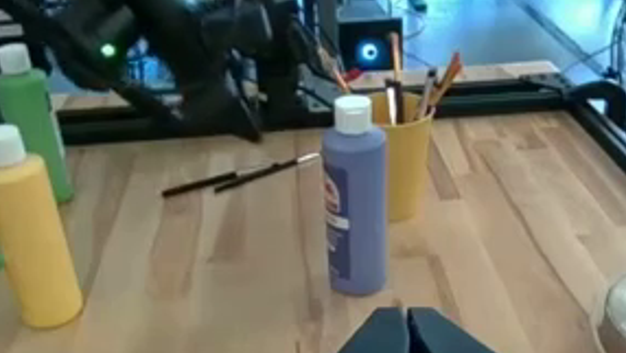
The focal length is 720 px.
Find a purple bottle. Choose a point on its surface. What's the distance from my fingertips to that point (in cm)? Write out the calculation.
Where the fingertips would meet: at (419, 348), depth: about 10.9 cm
Purple bottle: at (351, 143), depth: about 52.7 cm
Ahead = object depth - fingertip depth = 52.7 - 10.9 = 41.8 cm
Right of the fingertips: about -1.0 cm
Down from the fingertips: about -8.0 cm
Straight-line distance = sqrt(ahead^2 + right^2 + down^2) = sqrt(41.8^2 + (-1.0)^2 + (-8.0)^2) = 42.6 cm
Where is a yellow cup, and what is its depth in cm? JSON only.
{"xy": [410, 137], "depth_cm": 64.1}
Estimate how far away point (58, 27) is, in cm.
60.3
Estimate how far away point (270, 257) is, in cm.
64.6
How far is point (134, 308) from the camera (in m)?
0.588
